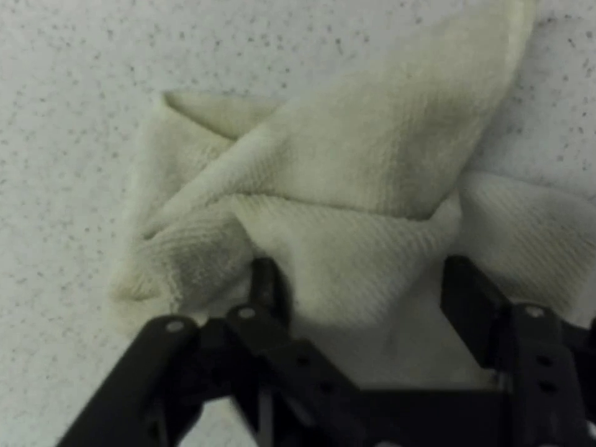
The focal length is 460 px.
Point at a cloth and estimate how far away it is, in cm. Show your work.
Pixel: (316, 182)
Edges: (110, 298), (520, 182)
Apparent size = √((520 − 110)² + (298 − 182)²) = 426 px
Physical size ≈ 15.1 cm
Depth = focal length × physical size / apparent size = 460 × 15.1 / 426 = 16.3 cm
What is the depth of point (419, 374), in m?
0.175
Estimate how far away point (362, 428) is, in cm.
7.4
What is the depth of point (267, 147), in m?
0.148
